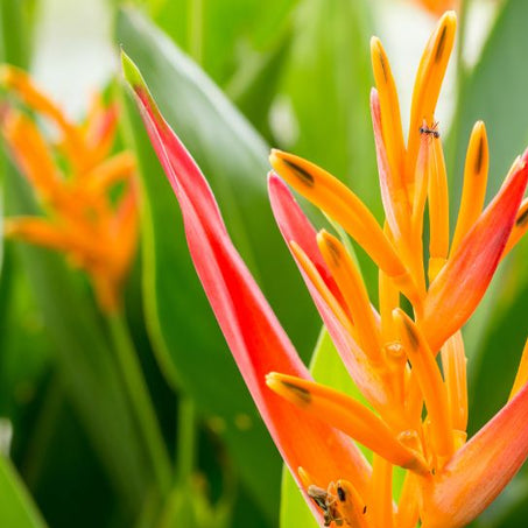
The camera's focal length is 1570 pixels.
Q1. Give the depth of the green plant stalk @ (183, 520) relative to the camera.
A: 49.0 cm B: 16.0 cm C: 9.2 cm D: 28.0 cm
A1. A

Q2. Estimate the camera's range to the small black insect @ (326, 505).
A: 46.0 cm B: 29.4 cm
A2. B

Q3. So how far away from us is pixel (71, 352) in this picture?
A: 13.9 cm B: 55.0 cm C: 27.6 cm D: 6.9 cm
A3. B

